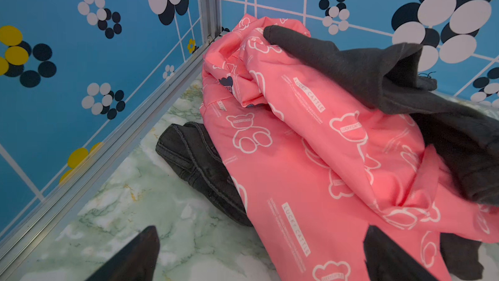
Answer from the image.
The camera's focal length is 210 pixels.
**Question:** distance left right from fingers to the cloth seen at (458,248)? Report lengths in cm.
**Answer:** right: 19.5 cm

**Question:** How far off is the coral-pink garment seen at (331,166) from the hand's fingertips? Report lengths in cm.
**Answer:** approx. 10.1 cm

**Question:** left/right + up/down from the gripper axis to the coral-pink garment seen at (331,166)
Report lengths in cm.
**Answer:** right: 6.3 cm, down: 2.3 cm

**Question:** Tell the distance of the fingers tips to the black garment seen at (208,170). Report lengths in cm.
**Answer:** approx. 12.3 cm

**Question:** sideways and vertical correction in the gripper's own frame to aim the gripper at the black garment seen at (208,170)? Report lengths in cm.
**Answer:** left: 4.6 cm, down: 4.8 cm

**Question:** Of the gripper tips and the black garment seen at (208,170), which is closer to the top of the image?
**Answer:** the black garment seen at (208,170)

